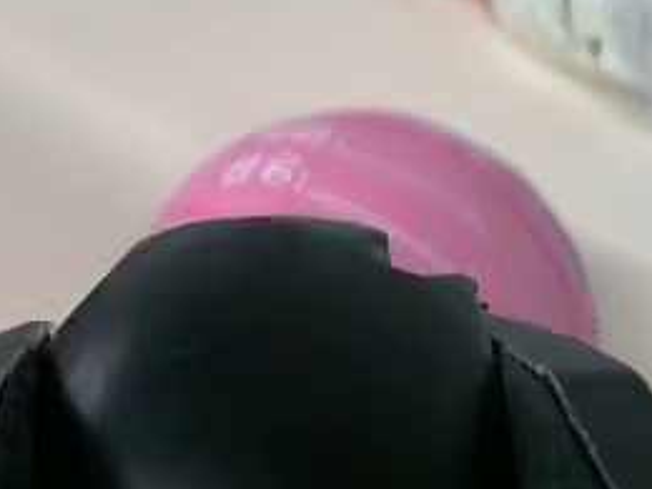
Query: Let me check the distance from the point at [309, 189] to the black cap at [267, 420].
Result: I'd say 10.8 inches.
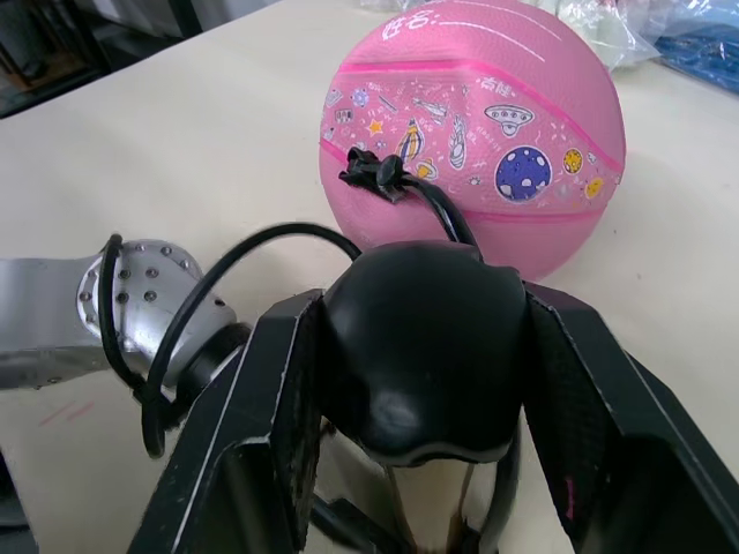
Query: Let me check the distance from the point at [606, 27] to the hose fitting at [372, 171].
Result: I'd say 16.1 inches.
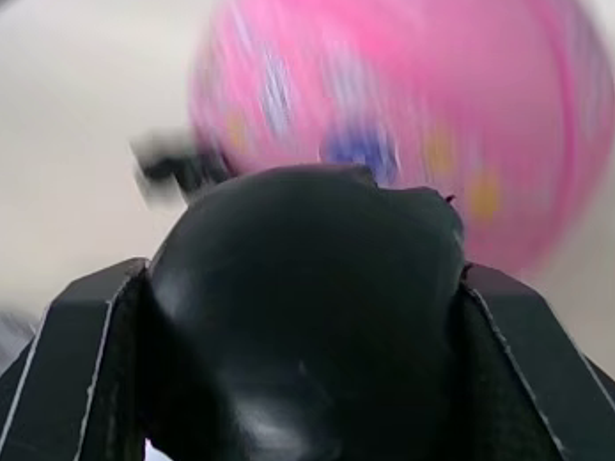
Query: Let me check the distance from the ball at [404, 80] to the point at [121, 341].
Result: I'd say 7.6 inches.
